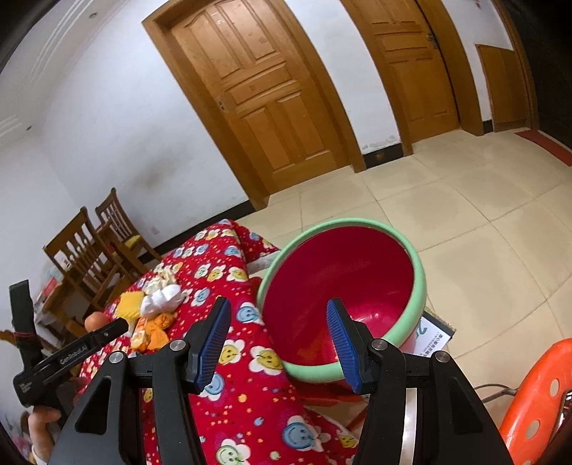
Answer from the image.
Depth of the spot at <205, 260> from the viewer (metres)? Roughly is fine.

0.41 metres.

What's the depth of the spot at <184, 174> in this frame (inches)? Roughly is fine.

66 inches.

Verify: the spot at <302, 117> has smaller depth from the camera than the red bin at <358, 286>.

No.

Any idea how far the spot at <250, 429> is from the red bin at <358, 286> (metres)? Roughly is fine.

0.33 metres.

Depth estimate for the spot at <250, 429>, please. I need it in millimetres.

141 millimetres.

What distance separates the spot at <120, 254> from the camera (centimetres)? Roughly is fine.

128 centimetres.

